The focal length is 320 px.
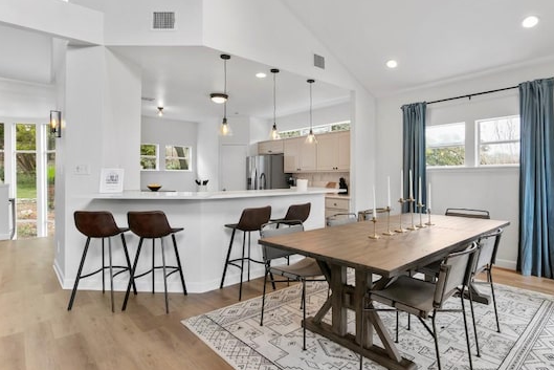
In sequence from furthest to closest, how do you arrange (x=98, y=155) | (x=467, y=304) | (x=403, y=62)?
(x=403, y=62) → (x=98, y=155) → (x=467, y=304)

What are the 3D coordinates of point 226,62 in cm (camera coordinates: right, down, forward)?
(-60, -150, 383)

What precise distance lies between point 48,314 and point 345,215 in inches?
117

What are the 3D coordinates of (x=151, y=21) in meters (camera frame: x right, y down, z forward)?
(-1.31, -1.72, 3.33)

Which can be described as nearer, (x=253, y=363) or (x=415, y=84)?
(x=253, y=363)

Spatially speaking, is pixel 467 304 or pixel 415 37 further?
pixel 415 37

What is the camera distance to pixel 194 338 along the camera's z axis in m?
2.55

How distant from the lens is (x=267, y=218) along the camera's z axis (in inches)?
139

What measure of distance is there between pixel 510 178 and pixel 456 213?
0.87 metres

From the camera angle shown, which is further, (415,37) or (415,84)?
(415,84)

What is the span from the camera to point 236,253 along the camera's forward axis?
12.4 ft

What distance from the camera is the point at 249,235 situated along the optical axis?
12.4 ft

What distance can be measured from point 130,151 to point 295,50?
97.6 inches

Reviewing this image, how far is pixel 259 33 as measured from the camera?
3.80 m

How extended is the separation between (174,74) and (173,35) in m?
1.14

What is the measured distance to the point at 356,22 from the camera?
13.0 feet

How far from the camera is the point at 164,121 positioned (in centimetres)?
818

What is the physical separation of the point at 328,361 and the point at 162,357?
1.13 m

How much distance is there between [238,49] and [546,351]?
3.87m

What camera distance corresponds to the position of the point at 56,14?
3.18 meters

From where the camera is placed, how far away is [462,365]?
81.1 inches

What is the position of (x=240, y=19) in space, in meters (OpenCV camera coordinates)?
(-0.42, -1.92, 3.60)

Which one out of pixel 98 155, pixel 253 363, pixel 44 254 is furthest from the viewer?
pixel 44 254
